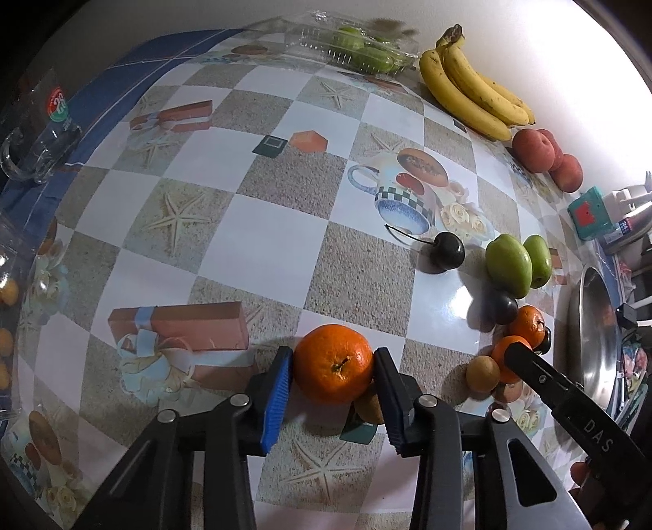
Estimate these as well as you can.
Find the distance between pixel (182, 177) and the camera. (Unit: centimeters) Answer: 14.6
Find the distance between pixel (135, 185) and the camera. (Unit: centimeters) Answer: 13.6
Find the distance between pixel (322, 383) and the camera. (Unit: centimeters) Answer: 10.1
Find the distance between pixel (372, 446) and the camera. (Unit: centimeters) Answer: 12.5
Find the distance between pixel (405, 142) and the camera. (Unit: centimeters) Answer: 20.0
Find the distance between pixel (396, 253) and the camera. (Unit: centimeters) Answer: 16.5
